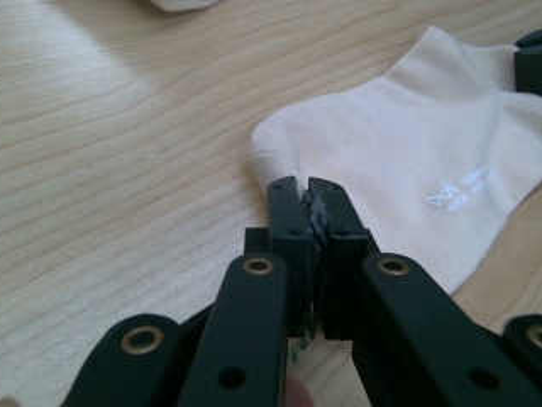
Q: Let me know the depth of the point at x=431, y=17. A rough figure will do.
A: The point at x=431, y=17 lies at roughly 21 cm from the camera.
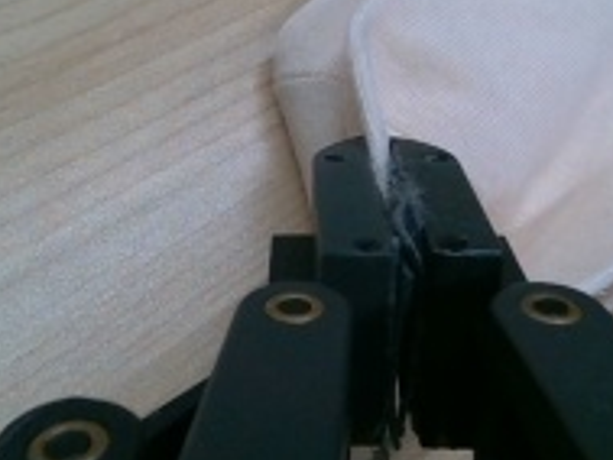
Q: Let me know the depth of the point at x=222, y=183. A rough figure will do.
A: The point at x=222, y=183 lies at roughly 12 cm from the camera.
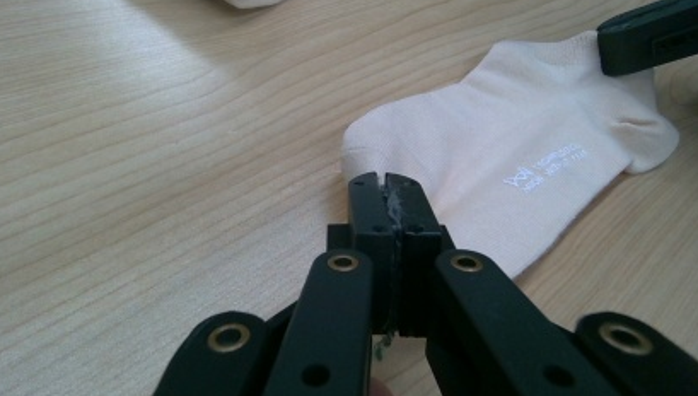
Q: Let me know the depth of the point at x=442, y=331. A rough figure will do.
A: The point at x=442, y=331 lies at roughly 7 cm from the camera.
